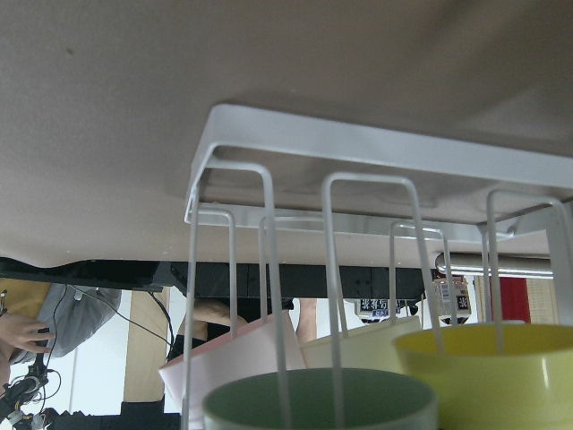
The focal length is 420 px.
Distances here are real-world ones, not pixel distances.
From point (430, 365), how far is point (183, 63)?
0.13m

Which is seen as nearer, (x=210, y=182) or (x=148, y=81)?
(x=148, y=81)

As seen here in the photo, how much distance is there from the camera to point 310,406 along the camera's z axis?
0.17m

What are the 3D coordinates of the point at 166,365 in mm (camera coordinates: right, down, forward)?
(-62, 75, 212)

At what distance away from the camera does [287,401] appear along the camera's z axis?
5.80 inches

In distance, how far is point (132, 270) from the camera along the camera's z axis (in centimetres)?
59.5

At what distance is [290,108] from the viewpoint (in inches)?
5.54

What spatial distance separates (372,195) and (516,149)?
0.08 meters

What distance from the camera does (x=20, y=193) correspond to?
0.803ft

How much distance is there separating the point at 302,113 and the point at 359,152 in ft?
0.08

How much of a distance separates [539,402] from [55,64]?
0.17m

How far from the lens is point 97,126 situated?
0.16 m

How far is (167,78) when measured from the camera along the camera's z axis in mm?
123

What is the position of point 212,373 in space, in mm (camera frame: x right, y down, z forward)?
(-35, 73, 195)

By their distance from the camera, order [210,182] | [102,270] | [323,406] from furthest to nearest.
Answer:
1. [102,270]
2. [210,182]
3. [323,406]

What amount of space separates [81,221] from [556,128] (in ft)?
1.02

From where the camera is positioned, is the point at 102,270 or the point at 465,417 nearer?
the point at 465,417

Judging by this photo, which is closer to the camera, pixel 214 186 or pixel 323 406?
pixel 323 406

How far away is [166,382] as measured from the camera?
8.33 inches

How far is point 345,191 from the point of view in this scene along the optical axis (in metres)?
0.23

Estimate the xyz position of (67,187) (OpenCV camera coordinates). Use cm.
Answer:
(-12.2, -1.7, 23.2)

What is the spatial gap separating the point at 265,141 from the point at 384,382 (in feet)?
0.34

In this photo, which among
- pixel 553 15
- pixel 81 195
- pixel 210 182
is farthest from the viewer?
pixel 81 195
